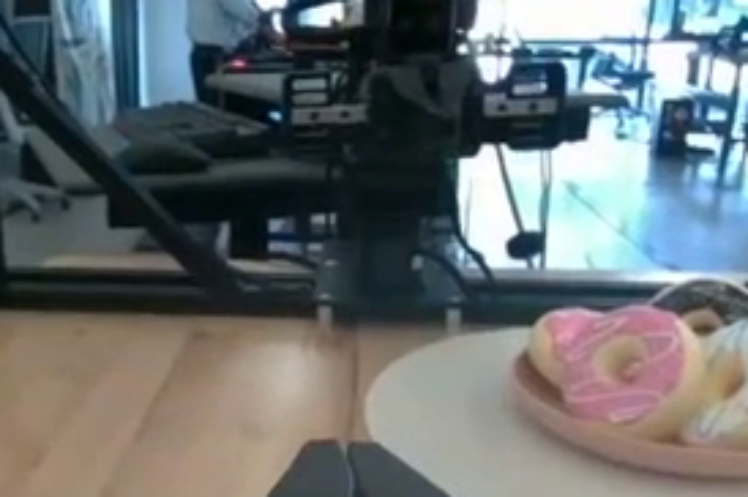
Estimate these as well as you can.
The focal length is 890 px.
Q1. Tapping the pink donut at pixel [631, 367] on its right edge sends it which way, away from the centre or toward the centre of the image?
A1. Toward the centre

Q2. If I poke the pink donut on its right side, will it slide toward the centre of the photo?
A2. Yes

